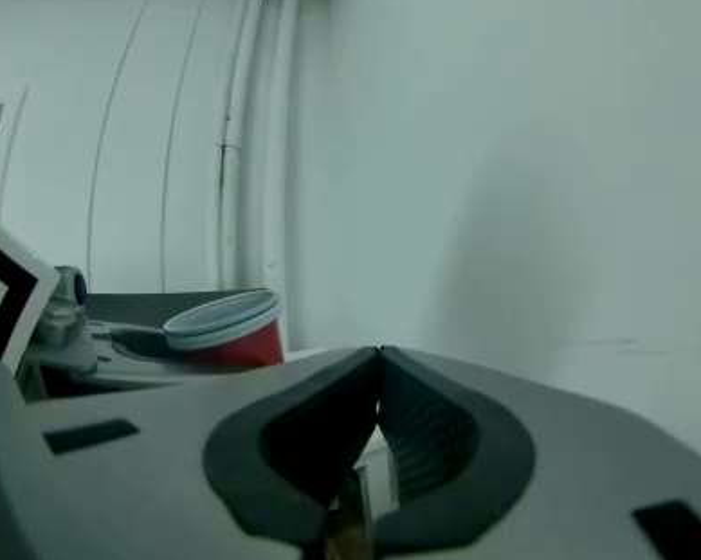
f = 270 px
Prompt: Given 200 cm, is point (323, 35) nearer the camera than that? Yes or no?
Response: Yes

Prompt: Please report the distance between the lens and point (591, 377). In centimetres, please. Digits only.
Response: 29.7

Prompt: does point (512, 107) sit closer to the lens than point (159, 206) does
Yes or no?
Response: Yes

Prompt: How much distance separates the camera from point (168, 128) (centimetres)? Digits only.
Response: 89.2

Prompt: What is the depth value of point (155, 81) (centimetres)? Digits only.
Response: 83.5

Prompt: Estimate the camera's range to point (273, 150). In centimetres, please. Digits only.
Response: 99.4

